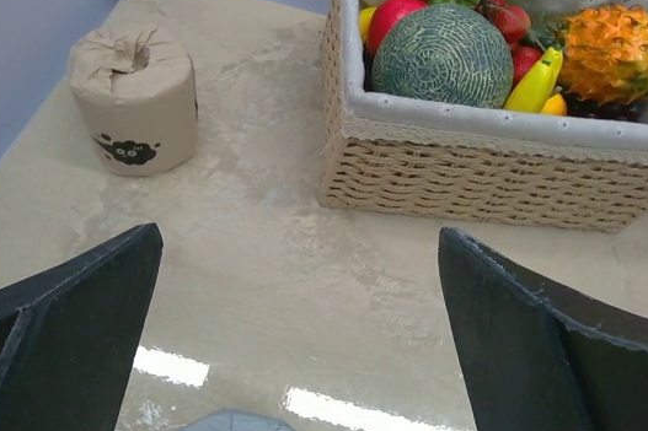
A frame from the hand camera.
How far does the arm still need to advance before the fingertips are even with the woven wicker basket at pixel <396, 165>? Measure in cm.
About 20.4 centimeters
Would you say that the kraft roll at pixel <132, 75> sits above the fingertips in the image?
Yes
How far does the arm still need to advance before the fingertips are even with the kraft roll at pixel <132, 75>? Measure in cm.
About 25.1 centimeters
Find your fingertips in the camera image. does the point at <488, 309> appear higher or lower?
Lower
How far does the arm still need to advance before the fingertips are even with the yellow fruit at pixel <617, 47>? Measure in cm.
About 29.9 centimeters
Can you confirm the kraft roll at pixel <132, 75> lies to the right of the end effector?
No
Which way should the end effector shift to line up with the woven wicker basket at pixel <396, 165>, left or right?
Right
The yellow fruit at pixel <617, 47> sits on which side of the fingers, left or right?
Right
